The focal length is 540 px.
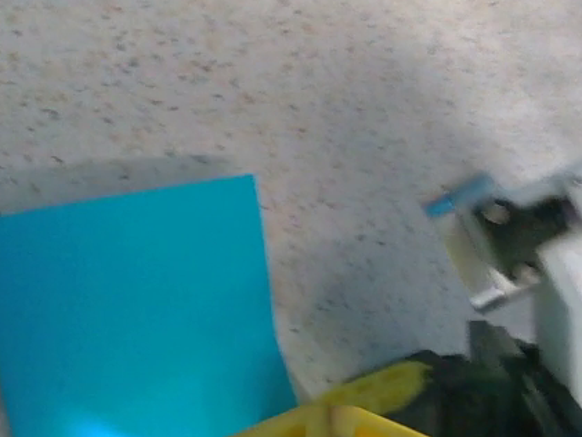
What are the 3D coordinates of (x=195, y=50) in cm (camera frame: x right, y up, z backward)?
(-3.8, 6.6, -21.8)

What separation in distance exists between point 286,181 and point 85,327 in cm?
10.0

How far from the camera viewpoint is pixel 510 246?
148mm

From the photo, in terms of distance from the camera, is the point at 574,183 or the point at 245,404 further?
the point at 245,404

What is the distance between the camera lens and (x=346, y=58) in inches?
10.40

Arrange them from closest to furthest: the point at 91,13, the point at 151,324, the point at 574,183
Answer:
1. the point at 574,183
2. the point at 151,324
3. the point at 91,13

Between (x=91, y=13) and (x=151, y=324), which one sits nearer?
(x=151, y=324)

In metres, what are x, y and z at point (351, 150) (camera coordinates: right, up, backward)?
(0.029, 0.032, -0.252)

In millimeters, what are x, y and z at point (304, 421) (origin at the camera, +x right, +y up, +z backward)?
(2, -31, -82)

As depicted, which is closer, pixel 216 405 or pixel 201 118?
pixel 216 405

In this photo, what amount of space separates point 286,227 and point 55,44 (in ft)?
0.346

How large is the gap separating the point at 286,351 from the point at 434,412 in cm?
7.1

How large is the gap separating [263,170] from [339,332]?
75mm

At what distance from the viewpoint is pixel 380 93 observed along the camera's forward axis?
27.2cm

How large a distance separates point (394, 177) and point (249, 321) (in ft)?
0.361

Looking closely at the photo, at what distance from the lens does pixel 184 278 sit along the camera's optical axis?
18.5 cm

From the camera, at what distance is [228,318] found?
0.193 metres

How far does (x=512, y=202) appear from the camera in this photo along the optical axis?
0.486 feet

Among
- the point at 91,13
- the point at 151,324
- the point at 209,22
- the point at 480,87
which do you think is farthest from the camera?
the point at 480,87

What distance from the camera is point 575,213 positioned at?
14.2cm

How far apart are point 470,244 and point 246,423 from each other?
10.0 centimetres

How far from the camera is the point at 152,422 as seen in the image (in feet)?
0.560

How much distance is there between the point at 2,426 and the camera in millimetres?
154
